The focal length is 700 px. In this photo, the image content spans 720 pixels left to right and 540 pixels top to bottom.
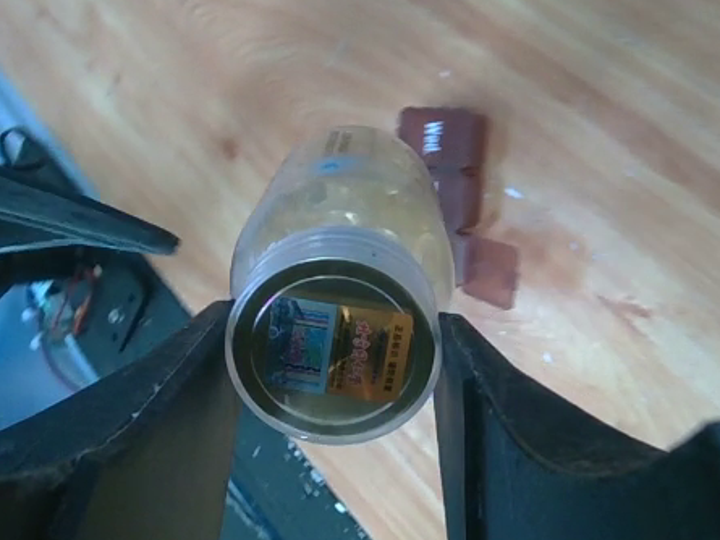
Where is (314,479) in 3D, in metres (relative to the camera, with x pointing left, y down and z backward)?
(0.027, 0.128, -0.432)

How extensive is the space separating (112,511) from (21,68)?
61.2 centimetres

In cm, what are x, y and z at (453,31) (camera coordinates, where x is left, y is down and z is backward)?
(-4.7, -11.9, -33.9)

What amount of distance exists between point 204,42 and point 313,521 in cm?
31.3

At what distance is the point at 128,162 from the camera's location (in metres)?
0.51

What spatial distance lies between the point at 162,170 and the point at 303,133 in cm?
13.6

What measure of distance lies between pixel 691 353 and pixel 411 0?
21.6 centimetres

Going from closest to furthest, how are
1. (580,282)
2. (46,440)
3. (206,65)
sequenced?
(46,440) → (580,282) → (206,65)

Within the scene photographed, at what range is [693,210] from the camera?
0.930 feet

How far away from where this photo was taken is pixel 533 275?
0.33 m

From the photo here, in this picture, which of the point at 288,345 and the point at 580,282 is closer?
the point at 288,345

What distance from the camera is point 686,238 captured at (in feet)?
0.94

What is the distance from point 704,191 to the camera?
0.28 metres

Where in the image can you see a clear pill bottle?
(334,257)

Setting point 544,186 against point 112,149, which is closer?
point 544,186

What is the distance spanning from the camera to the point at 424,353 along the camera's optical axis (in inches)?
4.90

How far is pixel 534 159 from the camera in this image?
0.32 m

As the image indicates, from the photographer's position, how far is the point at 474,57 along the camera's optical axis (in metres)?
0.34
